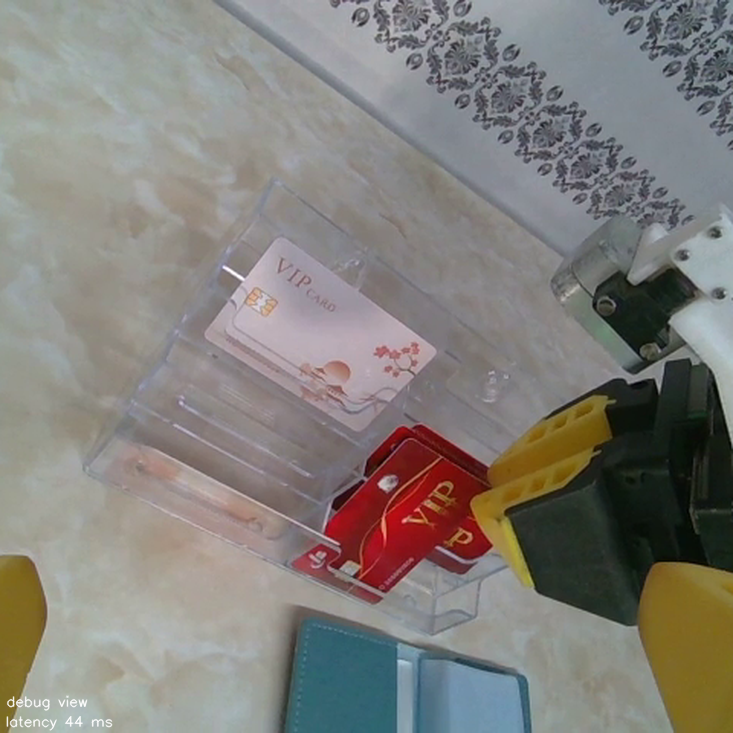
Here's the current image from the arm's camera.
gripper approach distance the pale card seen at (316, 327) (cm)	16
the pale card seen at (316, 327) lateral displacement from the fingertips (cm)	1 to the left
